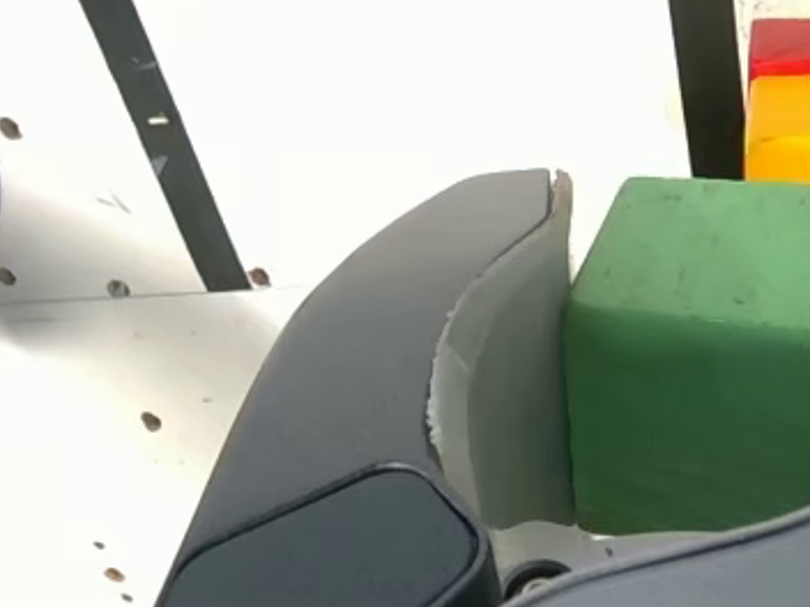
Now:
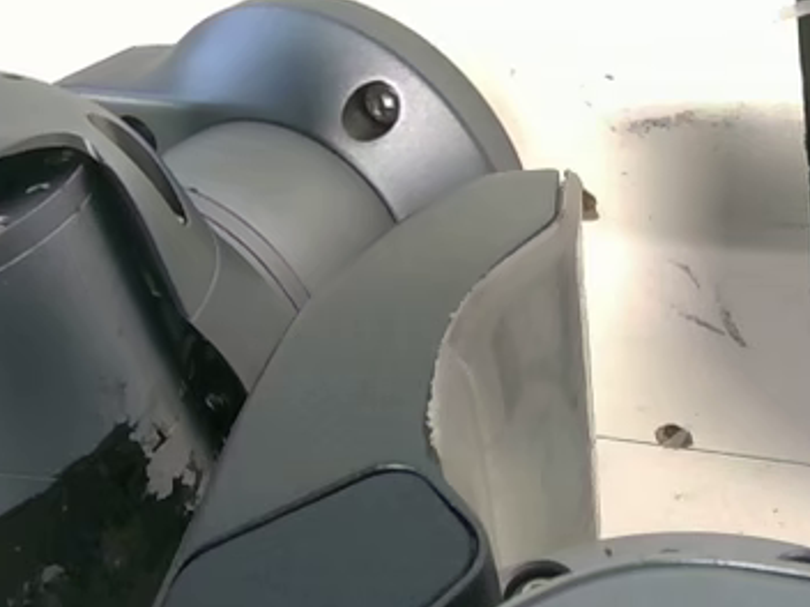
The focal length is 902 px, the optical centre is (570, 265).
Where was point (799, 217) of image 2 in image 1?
[124, 118]
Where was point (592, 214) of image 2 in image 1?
[17, 135]
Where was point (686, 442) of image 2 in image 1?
[126, 292]
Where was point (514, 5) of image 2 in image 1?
out of view
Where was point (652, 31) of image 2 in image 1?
[9, 10]
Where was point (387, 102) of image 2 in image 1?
out of view
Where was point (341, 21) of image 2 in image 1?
out of view
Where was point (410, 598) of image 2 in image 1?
on the gripper
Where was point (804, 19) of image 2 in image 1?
out of view
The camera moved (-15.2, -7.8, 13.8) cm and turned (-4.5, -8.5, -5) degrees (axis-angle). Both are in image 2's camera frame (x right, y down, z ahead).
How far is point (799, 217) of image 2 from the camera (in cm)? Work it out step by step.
Match in image 1: (124, 118)
Lens distortion: small
With the camera's turn undone = (124, 118) rotated by (4.5, 8.5, 5) degrees = (291, 24)
Shift in x = 291 − 799 = -508 px
Pixels from centre = 291 − 570 = -279 px
Depth = (focal length × move right − pixels from centre × move ahead) / shift = (902 × (-15.2) − (-279) × 13.8) / (-508) = (-13710.4 − (-3850.2)) / (-508) = -9860.2 / (-508) = 19.4 cm
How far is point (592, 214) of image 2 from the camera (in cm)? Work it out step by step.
Match in image 1: (17, 135)
Lens distortion: small
With the camera's turn undone = (17, 135) rotated by (4.5, 8.5, 5) degrees = (195, 34)
Shift in x = 195 − 592 = -397 px
Pixels from centre = 195 − 570 = -375 px
Depth = (focal length × move right − pixels from centre × move ahead) / shift = (902 × (-15.2) − (-375) × 13.8) / (-397) = (-13710.4 − (-5175)) / (-397) = -8535.4 / (-397) = 21.5 cm
